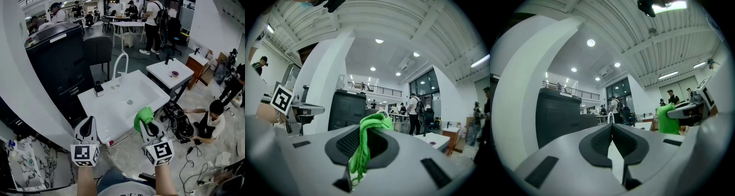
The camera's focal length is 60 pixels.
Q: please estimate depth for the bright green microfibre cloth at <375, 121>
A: 9.0 cm
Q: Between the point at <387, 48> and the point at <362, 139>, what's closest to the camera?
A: the point at <362, 139>
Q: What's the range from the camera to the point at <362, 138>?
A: 9.0 cm
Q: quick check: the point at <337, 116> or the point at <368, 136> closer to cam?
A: the point at <368, 136>
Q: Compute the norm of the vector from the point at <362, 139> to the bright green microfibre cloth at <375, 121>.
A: 4.1 cm
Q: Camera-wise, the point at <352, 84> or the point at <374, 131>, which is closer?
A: the point at <374, 131>
